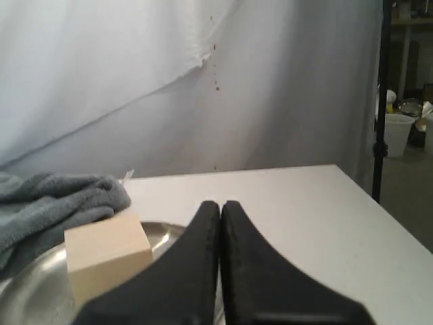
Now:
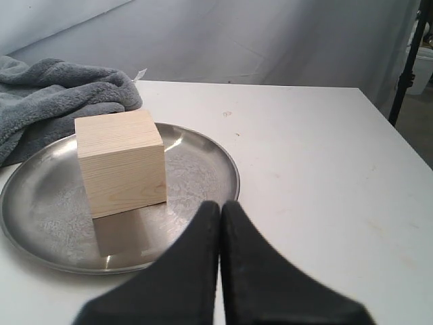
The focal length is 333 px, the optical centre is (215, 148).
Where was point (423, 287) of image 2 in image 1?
out of view
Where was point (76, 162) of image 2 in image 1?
[65, 274]
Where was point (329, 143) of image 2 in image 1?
[314, 223]
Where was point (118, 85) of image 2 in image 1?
[107, 189]
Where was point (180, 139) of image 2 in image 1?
[168, 235]
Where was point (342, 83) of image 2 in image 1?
[321, 158]
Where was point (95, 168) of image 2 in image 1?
[84, 281]
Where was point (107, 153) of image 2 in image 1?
[95, 263]
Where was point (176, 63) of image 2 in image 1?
[163, 156]
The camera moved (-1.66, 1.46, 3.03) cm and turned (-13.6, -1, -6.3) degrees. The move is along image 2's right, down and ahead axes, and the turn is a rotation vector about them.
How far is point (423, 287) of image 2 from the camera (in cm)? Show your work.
Match in image 1: out of view, so can't triangulate
Estimated depth ~ 31.2 cm
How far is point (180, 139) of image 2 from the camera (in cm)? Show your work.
Match in image 1: (168, 235)
Lens distortion: small
Without the rotation = (168, 235) rotated by (13.6, 1, 6.3) degrees = (171, 149)
Shift in y = 149 - 139 = 10 px
Pixels from centre = 149 - 148 = 1 px
Depth = (focal length * move down - pixels from centre * move ahead) / shift = (333 * 1.46 - 1 * 3.03) / 10 = (486.18 - 3.03) / 10 = 483.15 / 10 = 48.3 cm
